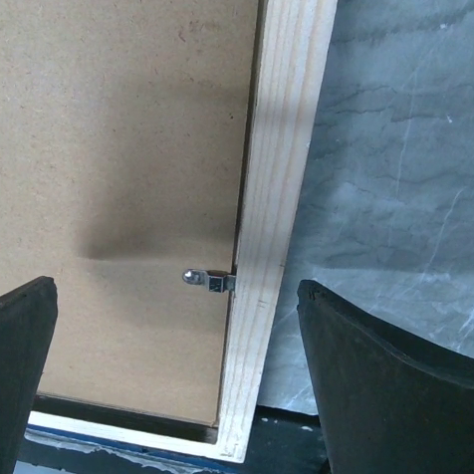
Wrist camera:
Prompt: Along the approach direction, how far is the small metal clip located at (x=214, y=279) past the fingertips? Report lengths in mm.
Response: The approach depth from the fingertips to the small metal clip located at (x=214, y=279) is about 15 millimetres.

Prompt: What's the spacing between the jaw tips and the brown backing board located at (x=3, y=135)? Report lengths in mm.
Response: Distance from the fingertips to the brown backing board located at (x=3, y=135): 83 millimetres.

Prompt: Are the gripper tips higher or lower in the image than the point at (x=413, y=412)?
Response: In the image, the gripper tips appear higher than the point at (x=413, y=412).

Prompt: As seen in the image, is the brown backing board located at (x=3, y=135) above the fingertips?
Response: Yes.

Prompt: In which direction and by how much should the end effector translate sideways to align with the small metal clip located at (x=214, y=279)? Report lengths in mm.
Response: In the left-right direction, the small metal clip located at (x=214, y=279) is displaced from the claw by 15 millimetres right.

